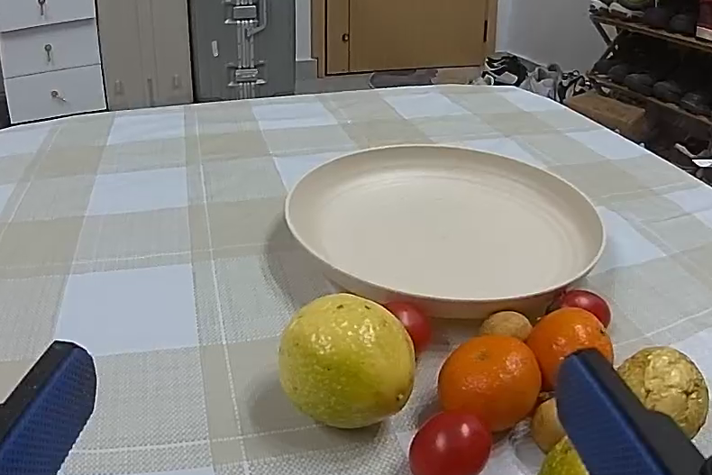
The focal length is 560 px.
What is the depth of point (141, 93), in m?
1.74
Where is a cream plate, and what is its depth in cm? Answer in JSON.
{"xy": [466, 233], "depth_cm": 34.8}
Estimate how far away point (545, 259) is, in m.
0.32
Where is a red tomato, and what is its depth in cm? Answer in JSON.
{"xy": [451, 445], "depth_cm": 17.2}
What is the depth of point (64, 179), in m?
0.43
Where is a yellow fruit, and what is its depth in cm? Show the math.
Pixel: (346, 355)
Edges: (278, 361), (414, 361)
Size in the image = 414 - 278 = 136 px
True size ≈ 5.0 cm
Depth = focal length × true size / size in the image = 560 × 5.0 / 136 = 20.6 cm
